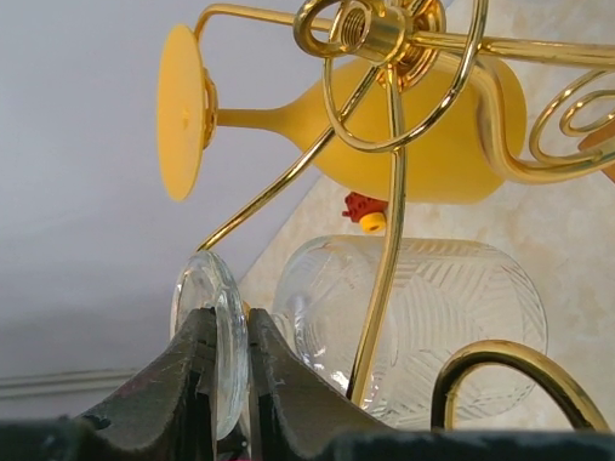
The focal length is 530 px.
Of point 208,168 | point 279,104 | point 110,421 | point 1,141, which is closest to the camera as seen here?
point 110,421

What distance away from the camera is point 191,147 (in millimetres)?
214

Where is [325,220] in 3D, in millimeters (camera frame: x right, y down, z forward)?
(21, -13, 679)

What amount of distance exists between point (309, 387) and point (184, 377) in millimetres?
22

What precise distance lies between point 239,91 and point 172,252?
0.283m

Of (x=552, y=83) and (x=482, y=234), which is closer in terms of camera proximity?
(x=552, y=83)

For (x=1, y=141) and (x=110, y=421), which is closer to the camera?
(x=110, y=421)

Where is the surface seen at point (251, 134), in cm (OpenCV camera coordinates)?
(-6.5, -11.0, 59.8)

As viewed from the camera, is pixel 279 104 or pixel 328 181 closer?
pixel 279 104

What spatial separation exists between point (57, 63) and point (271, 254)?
41.5 cm

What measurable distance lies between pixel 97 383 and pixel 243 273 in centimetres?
38.4

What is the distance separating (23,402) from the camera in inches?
34.06

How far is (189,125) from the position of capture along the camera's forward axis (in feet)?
0.707

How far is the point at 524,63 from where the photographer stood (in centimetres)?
46.9

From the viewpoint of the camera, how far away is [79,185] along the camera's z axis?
0.570m

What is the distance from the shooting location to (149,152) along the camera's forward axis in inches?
22.31

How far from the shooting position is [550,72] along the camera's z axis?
0.451m

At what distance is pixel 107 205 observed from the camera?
0.612 m

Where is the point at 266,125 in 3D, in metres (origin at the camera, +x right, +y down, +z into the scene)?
(-0.020, -0.048, 0.244)

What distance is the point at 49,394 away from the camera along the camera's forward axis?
0.892 metres

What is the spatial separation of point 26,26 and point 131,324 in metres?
0.557

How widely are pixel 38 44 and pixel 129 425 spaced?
0.453 metres

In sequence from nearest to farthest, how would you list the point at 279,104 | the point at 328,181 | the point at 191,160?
the point at 191,160 < the point at 279,104 < the point at 328,181
